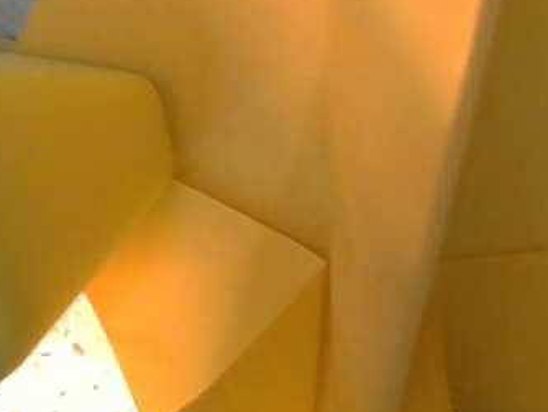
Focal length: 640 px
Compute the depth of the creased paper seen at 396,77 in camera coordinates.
approximately 3.2 inches

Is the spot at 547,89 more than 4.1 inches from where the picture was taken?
no

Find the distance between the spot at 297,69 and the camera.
approximately 3.5 inches

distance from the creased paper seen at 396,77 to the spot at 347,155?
approximately 0.5 inches

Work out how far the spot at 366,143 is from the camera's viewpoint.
approximately 3.3 inches

